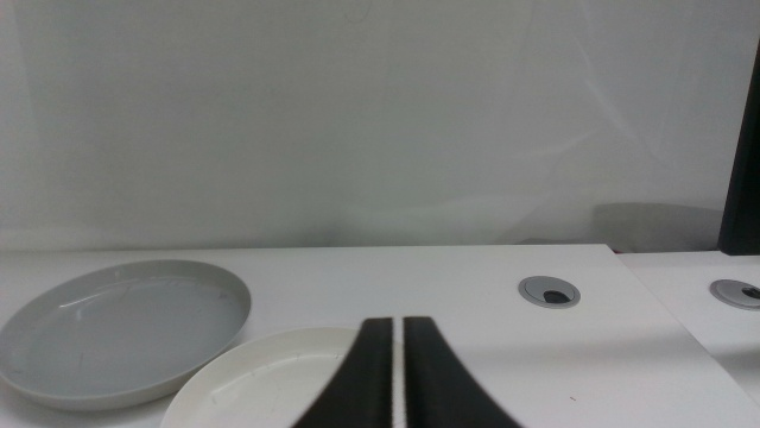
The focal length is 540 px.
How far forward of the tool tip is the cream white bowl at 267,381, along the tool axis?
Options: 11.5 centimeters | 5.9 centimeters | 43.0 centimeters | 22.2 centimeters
22.2 centimeters

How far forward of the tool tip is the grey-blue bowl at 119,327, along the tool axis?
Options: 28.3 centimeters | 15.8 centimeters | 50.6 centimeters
28.3 centimeters

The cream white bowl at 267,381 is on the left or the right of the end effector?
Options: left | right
left

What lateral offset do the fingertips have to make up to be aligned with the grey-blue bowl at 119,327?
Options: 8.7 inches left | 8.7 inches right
8.7 inches left

